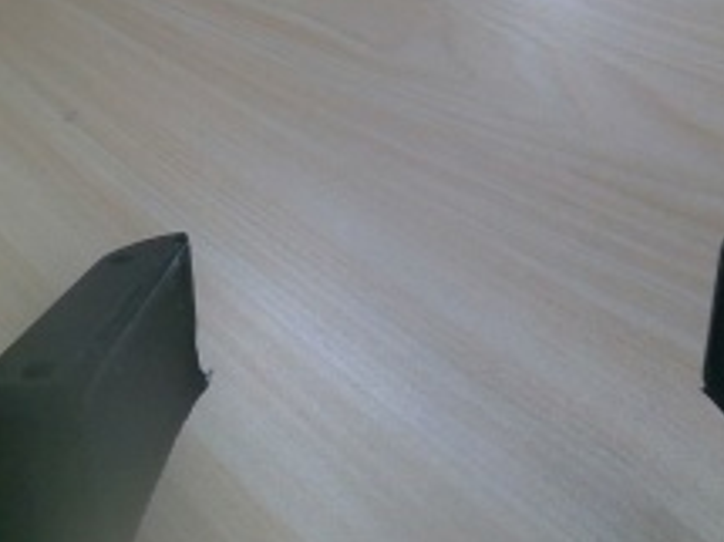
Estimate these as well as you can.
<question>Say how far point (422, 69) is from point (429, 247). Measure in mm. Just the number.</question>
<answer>70</answer>
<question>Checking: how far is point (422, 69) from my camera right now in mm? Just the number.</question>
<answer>227</answer>
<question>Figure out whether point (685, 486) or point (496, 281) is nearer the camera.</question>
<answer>point (685, 486)</answer>
